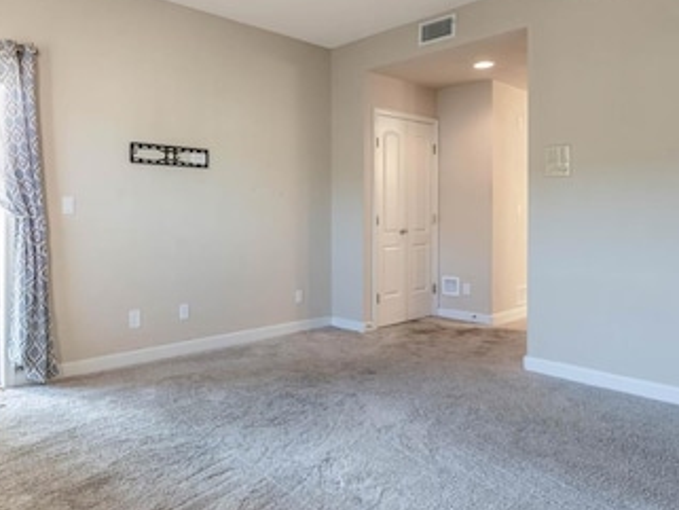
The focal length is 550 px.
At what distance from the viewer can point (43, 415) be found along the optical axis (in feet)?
9.95

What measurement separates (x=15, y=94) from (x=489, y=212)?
4.59 meters

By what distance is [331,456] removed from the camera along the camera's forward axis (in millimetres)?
2759

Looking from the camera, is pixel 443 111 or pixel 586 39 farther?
pixel 443 111

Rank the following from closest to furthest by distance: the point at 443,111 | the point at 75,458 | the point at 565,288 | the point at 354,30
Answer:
the point at 75,458, the point at 565,288, the point at 354,30, the point at 443,111

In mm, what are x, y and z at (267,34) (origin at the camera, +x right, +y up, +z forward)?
(-696, 2051, 4952)

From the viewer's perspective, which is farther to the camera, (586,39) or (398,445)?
(586,39)

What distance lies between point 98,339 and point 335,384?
1.73 m

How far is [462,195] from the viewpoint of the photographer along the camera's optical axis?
6.25m

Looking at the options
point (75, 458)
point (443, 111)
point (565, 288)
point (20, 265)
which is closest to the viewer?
point (75, 458)

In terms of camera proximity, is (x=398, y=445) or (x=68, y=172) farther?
(x=68, y=172)

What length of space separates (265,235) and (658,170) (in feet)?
9.89

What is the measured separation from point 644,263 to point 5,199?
4.14 m

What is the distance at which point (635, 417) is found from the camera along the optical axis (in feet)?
11.4

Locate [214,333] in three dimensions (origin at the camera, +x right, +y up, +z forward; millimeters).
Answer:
(-1097, -655, 4670)

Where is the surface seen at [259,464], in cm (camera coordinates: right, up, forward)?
(-40, -96, 262)

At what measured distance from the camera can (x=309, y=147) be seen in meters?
5.43

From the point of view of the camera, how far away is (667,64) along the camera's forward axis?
363cm

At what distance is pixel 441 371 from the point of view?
4.25 metres

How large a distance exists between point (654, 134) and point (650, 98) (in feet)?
0.76

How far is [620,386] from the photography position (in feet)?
13.0

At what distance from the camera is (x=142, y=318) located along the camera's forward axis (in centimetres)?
415

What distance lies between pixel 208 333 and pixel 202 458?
6.73ft
